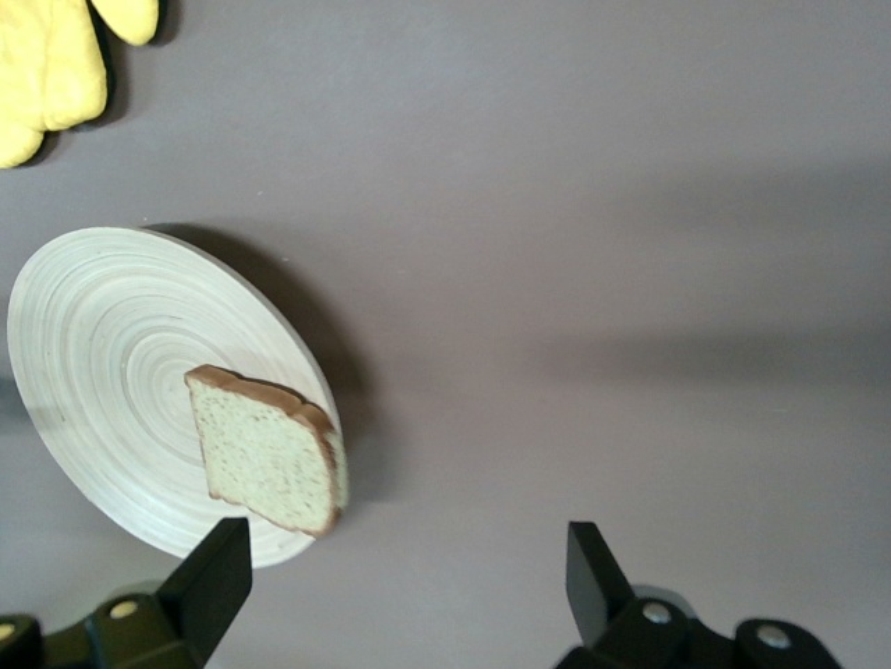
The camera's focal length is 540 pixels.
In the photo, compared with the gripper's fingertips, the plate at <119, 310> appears higher.
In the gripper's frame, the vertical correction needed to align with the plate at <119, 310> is 5.1 cm up.
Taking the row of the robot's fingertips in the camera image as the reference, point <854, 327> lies above it.
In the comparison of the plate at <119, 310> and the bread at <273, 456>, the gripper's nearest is the bread.
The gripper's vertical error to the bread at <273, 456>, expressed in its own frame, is 5.2 cm down.
